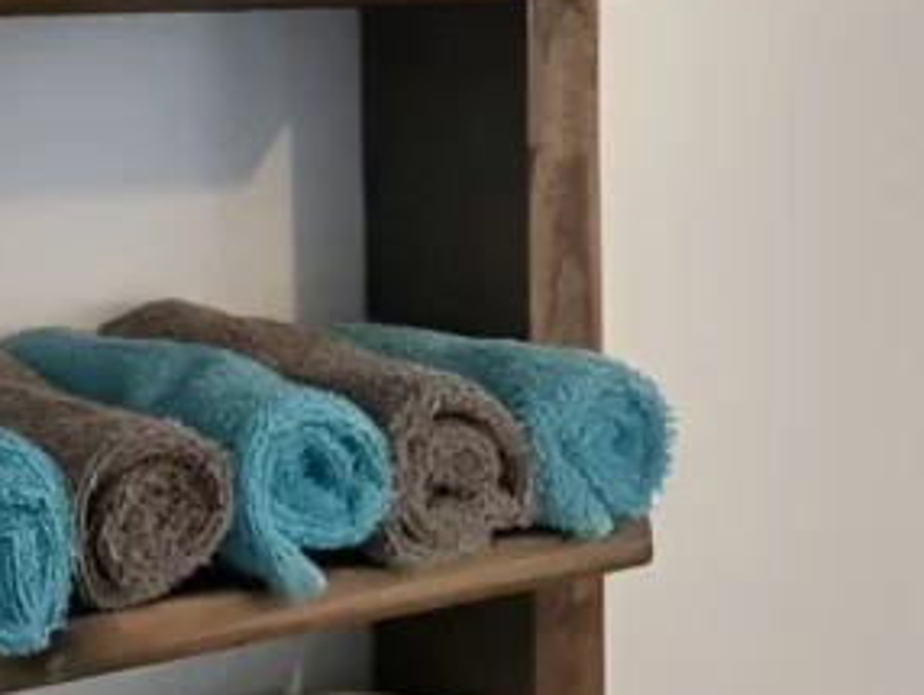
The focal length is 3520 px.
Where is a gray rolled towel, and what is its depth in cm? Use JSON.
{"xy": [405, 405], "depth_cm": 102.9}
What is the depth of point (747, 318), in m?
1.296
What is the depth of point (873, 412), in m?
1.336
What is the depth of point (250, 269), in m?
1.167
